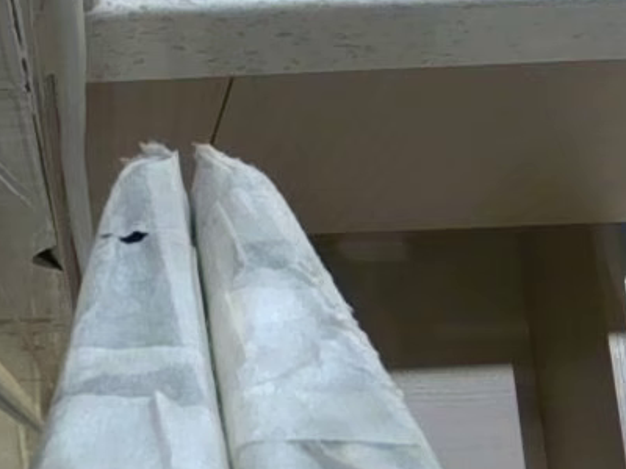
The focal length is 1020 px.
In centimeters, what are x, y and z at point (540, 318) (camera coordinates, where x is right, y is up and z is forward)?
(15.7, -6.2, 78.3)

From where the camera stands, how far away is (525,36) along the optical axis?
267 millimetres

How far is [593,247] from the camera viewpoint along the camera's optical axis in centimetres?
71.4

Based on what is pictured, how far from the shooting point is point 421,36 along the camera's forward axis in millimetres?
258

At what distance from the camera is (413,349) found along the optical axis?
0.785 m

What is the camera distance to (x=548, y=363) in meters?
0.775

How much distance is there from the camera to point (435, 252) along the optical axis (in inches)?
31.70

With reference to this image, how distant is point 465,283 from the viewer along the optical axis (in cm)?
80.3

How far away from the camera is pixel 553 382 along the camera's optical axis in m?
0.765

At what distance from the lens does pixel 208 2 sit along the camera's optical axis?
0.231 m
